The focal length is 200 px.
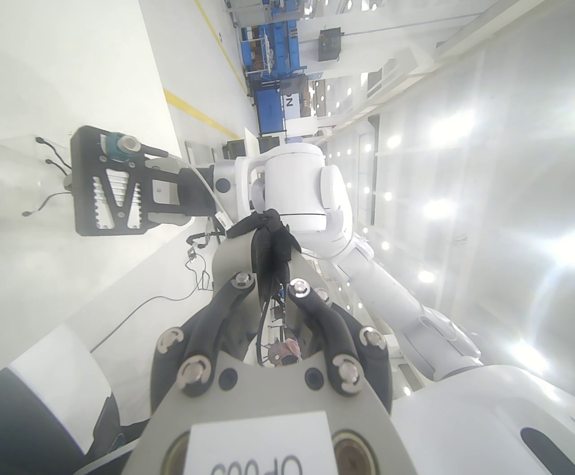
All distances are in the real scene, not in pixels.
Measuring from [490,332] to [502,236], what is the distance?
182.7cm

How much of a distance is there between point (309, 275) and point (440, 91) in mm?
6059

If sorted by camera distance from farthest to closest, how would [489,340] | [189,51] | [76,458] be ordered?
[489,340] > [189,51] > [76,458]

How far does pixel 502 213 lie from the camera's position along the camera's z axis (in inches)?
134.92

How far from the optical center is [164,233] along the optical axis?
0.456 metres

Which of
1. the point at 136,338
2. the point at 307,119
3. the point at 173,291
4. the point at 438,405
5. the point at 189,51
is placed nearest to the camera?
the point at 438,405

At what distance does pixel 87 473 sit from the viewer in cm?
41.5

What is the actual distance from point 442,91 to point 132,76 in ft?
19.277

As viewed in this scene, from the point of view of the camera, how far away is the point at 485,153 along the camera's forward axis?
357.3cm

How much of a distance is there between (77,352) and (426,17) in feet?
21.353

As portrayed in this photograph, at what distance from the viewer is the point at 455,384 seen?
0.307 metres

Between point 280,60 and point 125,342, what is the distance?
19.232 feet

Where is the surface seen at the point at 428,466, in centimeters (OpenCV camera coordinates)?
(16.9, 25.6, 22.3)

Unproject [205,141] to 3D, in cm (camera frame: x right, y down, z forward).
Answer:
(-86.4, -114.4, 241.8)

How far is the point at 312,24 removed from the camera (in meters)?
4.172

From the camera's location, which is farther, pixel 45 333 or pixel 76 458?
pixel 76 458

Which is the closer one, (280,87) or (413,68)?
(413,68)

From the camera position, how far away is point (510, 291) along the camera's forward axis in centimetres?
343.4

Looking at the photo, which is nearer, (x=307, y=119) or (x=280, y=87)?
(x=280, y=87)

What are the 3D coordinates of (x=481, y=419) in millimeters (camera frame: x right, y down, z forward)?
(258, 231, 252)

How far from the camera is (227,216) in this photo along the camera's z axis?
22.1 cm

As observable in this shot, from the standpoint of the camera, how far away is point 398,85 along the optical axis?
447.0 centimetres

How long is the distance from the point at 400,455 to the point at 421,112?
617.0cm
